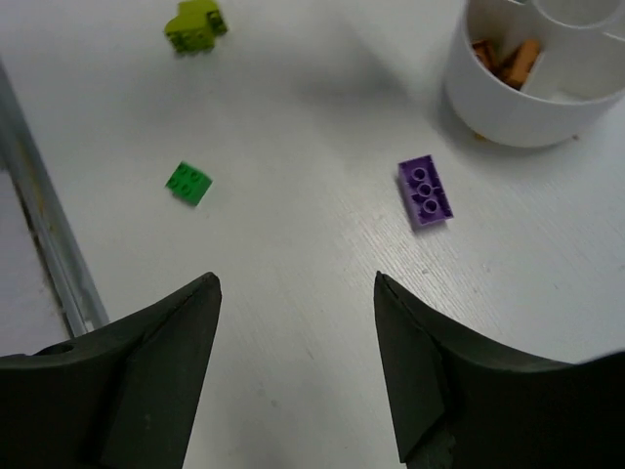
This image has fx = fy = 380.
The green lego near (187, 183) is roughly 4 cm across.
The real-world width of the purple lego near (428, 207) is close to 3 cm.
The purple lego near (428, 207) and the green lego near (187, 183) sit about 24 cm from each other.
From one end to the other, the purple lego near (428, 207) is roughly 6 cm.
